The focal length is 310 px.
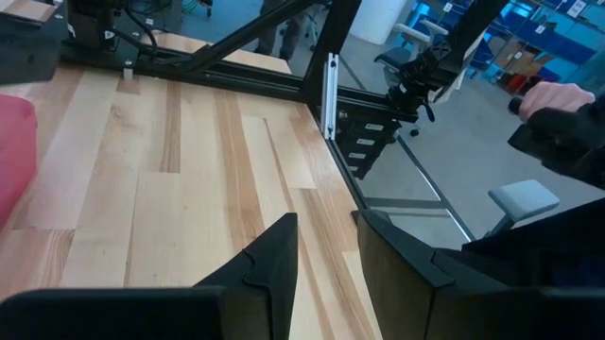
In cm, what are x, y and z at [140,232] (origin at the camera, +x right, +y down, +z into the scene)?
(-15.7, 5.7, 29.2)

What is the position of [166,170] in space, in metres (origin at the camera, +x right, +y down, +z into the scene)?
(-0.162, -0.003, 0.360)

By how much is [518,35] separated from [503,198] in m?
5.337

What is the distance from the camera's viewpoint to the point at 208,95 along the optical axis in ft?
1.660

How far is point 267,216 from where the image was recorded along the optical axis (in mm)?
361

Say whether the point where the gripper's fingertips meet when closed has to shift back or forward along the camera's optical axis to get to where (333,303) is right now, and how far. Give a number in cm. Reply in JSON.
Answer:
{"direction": "forward", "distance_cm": 19.8}

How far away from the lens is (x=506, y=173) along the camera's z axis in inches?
112.45

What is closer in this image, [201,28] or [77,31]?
[77,31]

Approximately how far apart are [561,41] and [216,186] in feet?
19.525

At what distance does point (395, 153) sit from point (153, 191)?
2.261m

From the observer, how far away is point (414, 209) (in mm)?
1953

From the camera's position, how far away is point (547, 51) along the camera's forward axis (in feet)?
14.903

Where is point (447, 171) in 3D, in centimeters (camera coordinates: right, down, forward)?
(116.5, -1.3, 248.3)

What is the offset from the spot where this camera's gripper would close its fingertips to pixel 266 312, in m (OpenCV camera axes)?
(-0.017, 0.006, -0.055)

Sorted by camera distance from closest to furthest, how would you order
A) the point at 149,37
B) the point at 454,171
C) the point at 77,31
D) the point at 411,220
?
the point at 77,31 < the point at 149,37 < the point at 411,220 < the point at 454,171

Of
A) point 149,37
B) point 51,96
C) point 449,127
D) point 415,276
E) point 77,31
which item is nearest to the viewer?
point 415,276

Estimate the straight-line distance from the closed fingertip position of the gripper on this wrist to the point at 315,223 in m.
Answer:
0.274

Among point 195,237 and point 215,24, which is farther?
point 215,24

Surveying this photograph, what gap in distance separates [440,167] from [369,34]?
212.4cm

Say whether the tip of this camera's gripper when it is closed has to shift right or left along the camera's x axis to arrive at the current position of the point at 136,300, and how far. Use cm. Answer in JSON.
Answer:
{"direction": "left", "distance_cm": 2.9}

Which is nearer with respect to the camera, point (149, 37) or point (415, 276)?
point (415, 276)

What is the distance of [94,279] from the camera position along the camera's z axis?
24.8 cm

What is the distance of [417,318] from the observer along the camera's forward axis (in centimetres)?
6.5

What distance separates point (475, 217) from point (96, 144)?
2.314 metres

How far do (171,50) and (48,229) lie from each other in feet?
1.229

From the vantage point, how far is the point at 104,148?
0.351 meters

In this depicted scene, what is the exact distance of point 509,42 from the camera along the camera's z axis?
15.357ft
